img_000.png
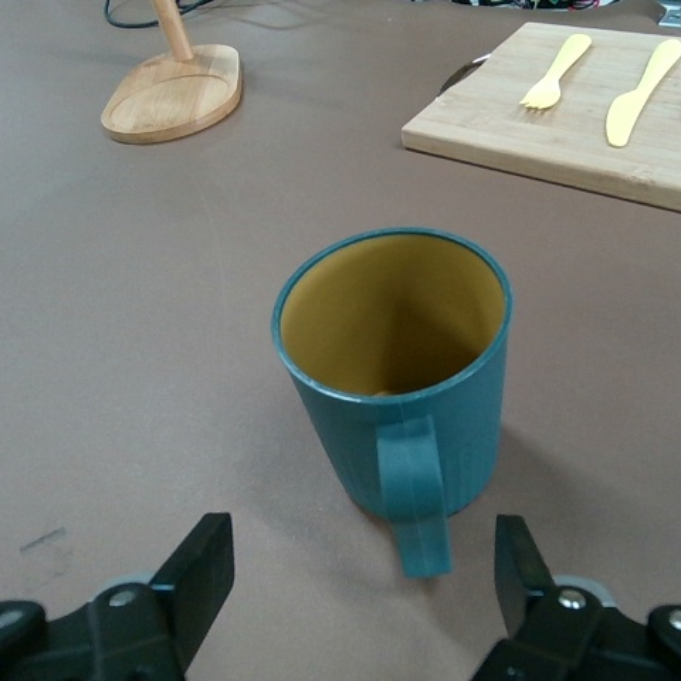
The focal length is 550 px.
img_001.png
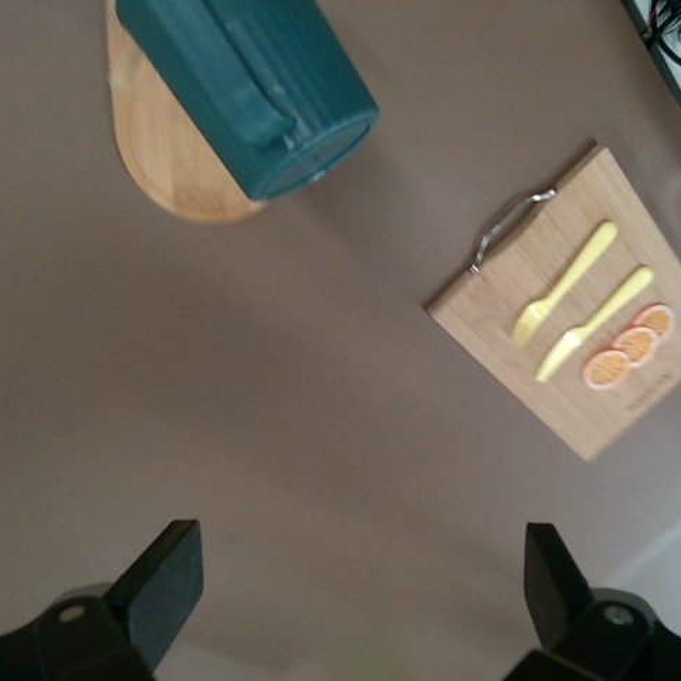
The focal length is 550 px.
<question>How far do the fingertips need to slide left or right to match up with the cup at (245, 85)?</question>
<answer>left 4.9 cm</answer>
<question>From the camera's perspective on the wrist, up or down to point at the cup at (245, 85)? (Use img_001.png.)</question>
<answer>up</answer>
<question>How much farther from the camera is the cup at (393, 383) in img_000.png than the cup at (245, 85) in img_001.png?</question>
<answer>6.2 cm</answer>
